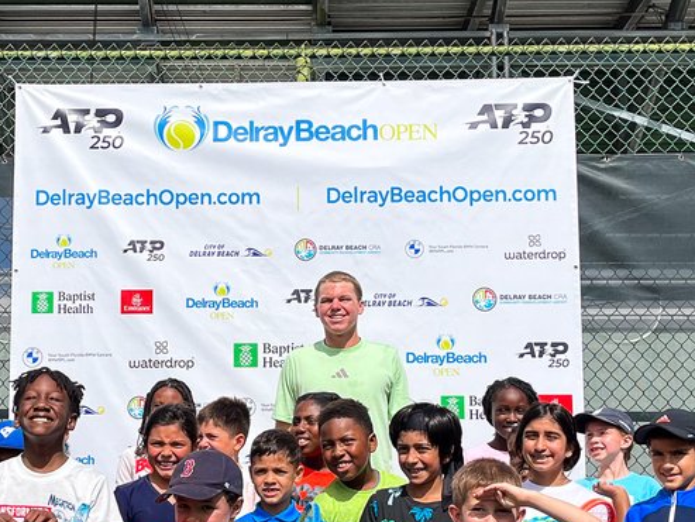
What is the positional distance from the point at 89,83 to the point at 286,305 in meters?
1.61

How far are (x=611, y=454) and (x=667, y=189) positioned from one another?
5.30ft

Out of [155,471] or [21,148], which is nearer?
[155,471]

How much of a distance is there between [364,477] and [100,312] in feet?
6.56

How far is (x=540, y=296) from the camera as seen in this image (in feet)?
20.7

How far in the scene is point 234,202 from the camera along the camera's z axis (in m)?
6.38

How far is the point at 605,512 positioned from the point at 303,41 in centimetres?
394

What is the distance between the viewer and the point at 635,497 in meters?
5.36

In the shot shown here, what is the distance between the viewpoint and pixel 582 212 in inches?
253

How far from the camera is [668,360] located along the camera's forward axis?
20.7 feet

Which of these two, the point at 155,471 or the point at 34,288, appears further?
the point at 34,288

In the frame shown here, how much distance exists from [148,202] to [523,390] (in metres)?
2.09

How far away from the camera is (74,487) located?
4.51 m

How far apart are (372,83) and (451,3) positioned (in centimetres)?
803

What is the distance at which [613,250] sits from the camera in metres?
6.34

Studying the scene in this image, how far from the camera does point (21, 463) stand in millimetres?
4595

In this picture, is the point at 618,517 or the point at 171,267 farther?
the point at 171,267

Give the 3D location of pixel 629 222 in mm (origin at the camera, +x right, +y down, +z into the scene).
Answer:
(1335, -177, 6379)

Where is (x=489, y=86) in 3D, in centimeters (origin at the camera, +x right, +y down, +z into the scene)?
(69, -84, 653)

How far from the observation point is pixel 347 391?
569 centimetres

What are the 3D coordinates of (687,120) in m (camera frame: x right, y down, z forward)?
(2.23, -0.91, 8.94)
